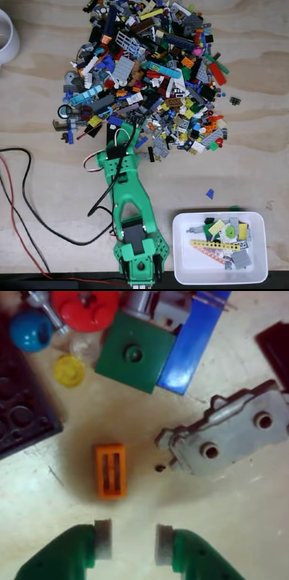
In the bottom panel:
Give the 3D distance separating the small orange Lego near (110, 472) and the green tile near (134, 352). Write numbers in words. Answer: Forty-six millimetres
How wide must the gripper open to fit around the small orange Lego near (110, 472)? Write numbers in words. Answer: Twelve millimetres
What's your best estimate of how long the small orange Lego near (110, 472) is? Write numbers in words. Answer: Twenty-three millimetres
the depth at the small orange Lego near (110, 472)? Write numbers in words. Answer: One hundred twelve millimetres
